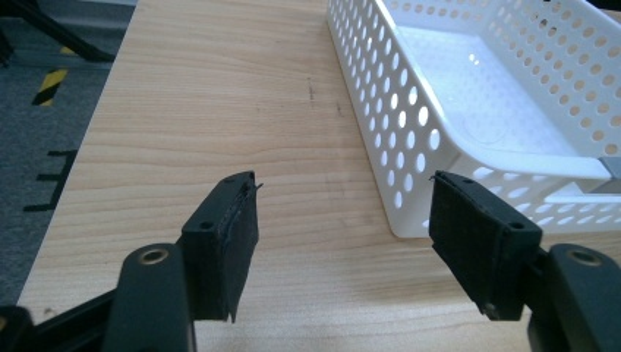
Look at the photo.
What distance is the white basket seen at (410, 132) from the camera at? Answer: 160 mm.
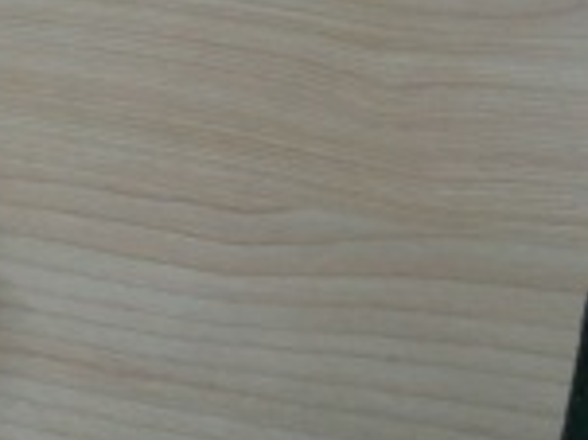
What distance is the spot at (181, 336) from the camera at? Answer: 175 mm.
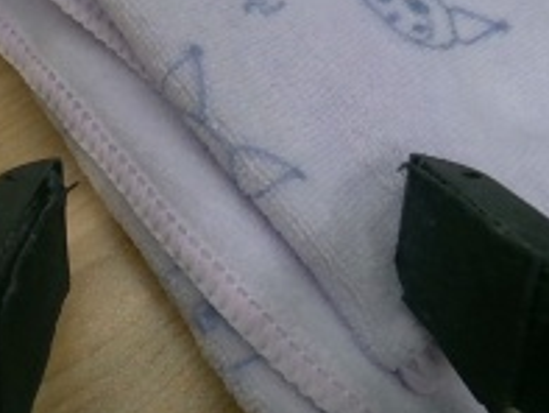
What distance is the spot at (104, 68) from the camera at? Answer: 94 mm.
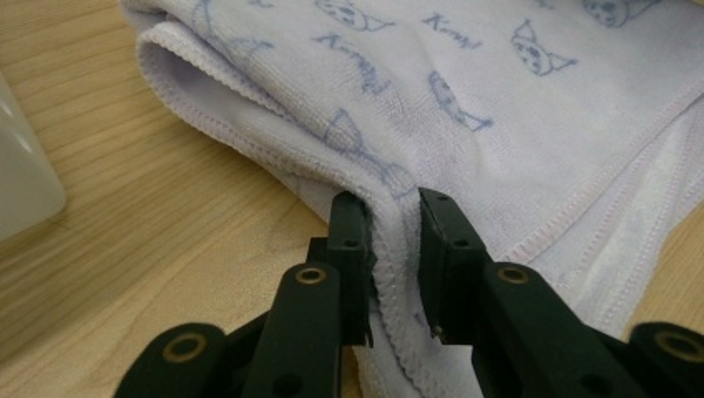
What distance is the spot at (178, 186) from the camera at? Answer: 122 mm.
